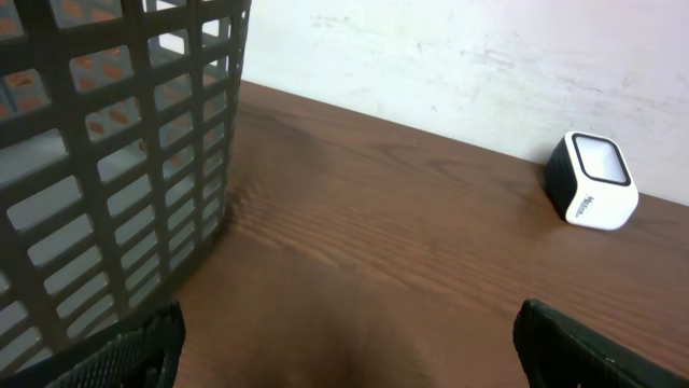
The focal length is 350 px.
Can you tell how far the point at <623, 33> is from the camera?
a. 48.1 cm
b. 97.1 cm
a. 48.1 cm
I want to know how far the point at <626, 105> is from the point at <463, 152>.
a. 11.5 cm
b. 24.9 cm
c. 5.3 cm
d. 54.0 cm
b. 24.9 cm
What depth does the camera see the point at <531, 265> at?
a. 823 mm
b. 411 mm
b. 411 mm
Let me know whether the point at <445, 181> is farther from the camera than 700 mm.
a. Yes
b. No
b. No
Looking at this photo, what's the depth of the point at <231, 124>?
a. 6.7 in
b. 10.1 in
b. 10.1 in
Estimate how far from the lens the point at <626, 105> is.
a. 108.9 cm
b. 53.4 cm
b. 53.4 cm
